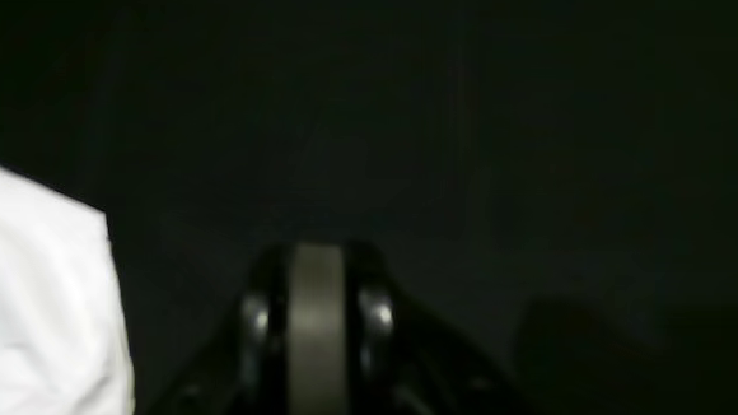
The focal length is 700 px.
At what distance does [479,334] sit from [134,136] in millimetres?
217

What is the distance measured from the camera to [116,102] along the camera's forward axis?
400mm

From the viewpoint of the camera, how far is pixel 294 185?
1.166 ft

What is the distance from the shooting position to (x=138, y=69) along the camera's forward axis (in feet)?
1.341

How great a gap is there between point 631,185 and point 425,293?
0.346 ft

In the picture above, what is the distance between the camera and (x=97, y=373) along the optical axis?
1.048 ft

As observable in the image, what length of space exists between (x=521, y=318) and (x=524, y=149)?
8.6 centimetres

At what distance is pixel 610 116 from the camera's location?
34.7 cm

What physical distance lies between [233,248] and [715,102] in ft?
0.777

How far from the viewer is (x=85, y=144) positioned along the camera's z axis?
1.279 feet

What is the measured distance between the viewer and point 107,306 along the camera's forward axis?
0.337m

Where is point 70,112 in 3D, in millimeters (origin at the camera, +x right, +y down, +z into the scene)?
(-172, -53, 403)

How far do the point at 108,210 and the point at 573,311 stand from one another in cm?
23.9

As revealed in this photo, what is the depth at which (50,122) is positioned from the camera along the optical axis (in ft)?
1.318

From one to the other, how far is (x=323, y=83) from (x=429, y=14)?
0.068 m

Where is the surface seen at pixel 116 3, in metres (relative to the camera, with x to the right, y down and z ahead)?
(-0.154, -0.122, 0.437)

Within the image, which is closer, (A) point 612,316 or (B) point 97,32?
(A) point 612,316

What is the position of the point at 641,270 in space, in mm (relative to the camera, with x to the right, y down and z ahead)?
(117, 28, 308)

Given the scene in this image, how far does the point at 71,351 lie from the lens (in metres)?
0.327
